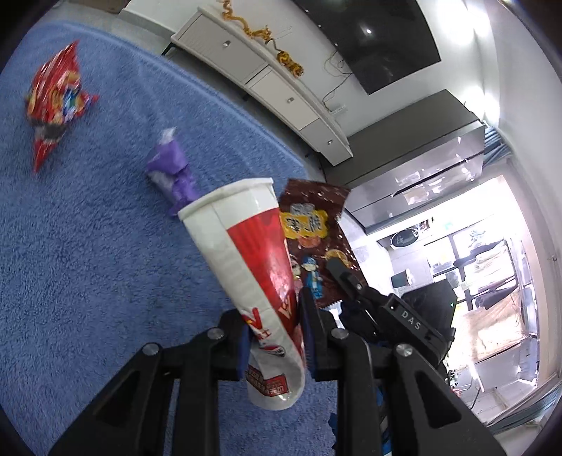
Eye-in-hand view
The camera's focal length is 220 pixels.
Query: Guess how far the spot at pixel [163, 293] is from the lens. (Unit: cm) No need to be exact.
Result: Estimated at 13 cm.
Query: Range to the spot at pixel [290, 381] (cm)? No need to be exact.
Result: The camera is 10 cm from the spot at pixel [290, 381].
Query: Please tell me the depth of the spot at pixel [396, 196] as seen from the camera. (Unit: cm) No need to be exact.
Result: Approximately 199 cm.
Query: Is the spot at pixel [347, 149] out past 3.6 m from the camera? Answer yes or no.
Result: No.
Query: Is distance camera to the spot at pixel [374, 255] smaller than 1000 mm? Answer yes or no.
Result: No.
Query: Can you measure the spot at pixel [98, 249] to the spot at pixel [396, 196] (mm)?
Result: That's roughly 2361 mm.
